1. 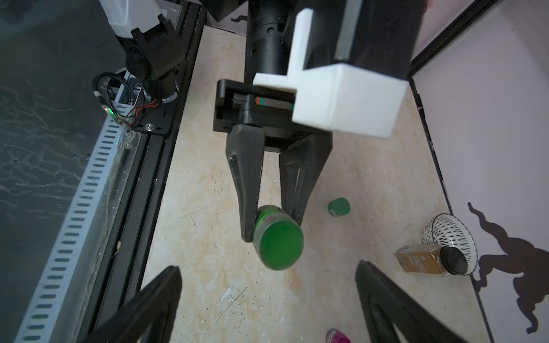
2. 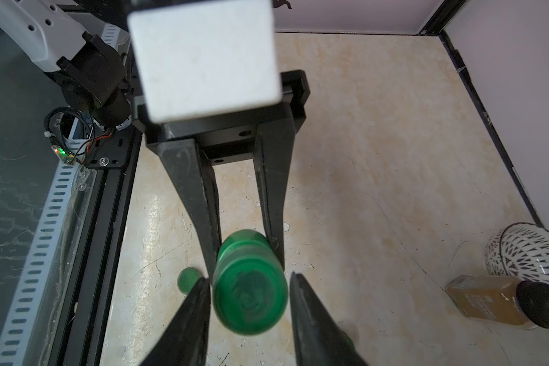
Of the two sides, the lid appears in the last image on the left.
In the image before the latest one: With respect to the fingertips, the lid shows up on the right side of the frame.
